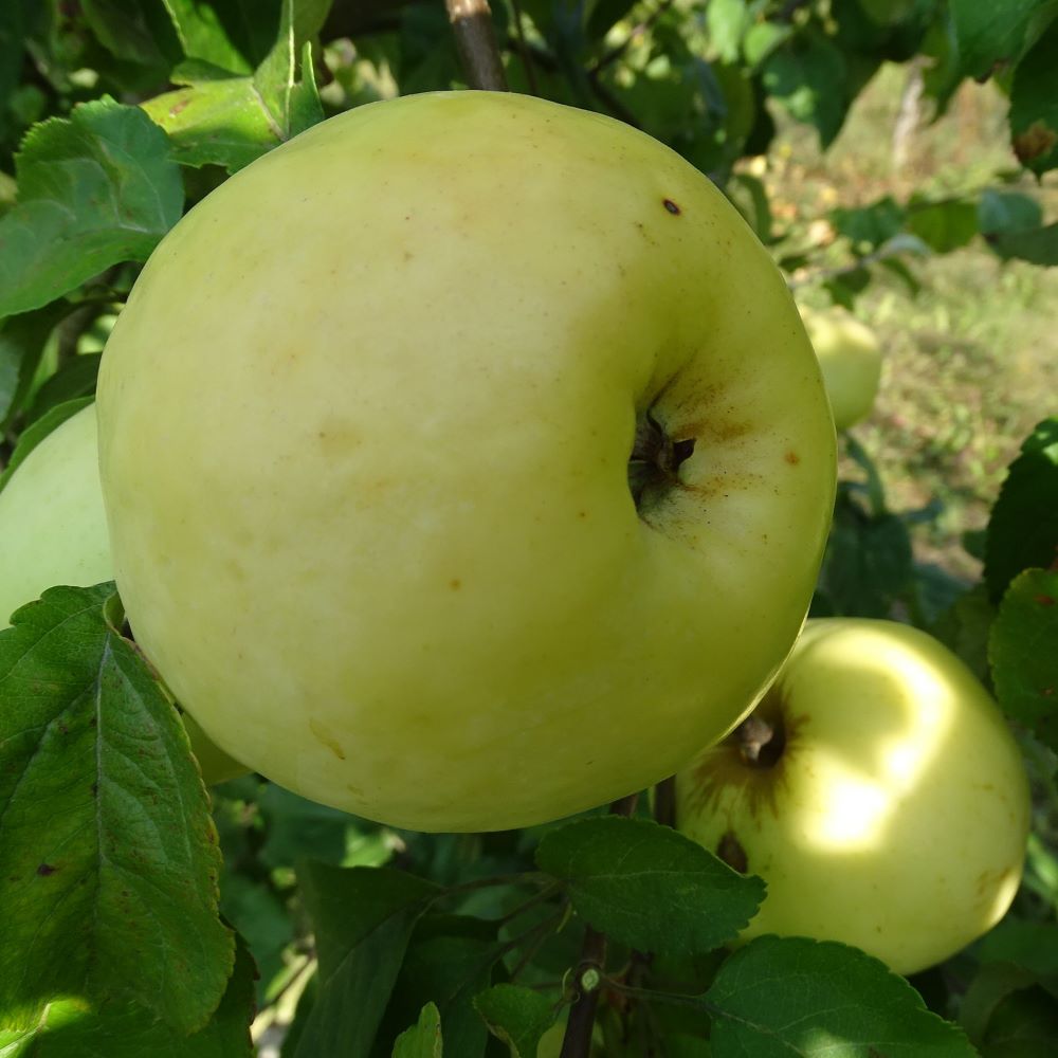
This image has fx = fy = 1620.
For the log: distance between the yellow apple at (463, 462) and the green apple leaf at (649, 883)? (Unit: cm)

8.9cm

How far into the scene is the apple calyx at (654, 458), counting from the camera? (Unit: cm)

20.7cm

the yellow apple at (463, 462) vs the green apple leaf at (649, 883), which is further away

the green apple leaf

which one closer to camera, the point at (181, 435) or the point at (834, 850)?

the point at (181, 435)

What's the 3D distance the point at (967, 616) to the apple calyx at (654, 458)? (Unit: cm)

13.7cm

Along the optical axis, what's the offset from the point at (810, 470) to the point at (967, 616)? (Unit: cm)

11.7cm

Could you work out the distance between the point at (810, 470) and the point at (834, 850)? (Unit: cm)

9.2cm

